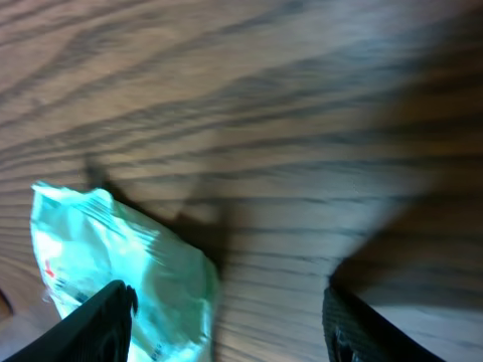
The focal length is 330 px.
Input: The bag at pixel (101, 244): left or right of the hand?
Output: Left.
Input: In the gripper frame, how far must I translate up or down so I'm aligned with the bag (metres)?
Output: Up by 0.003 m.
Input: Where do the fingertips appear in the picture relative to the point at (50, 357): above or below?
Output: Above.
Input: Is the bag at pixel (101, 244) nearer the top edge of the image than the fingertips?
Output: Yes.
